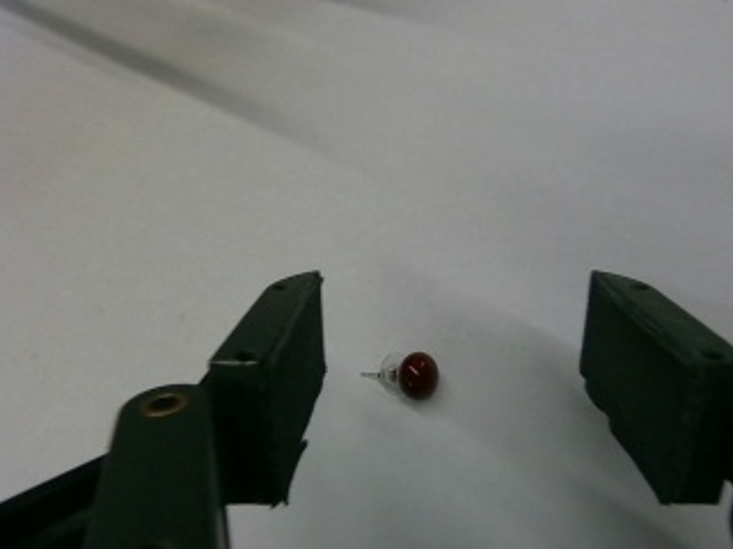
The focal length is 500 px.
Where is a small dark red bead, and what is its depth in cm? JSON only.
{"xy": [418, 369], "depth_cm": 11.8}
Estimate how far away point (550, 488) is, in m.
0.109
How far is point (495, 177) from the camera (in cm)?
15.2
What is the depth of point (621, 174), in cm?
14.5
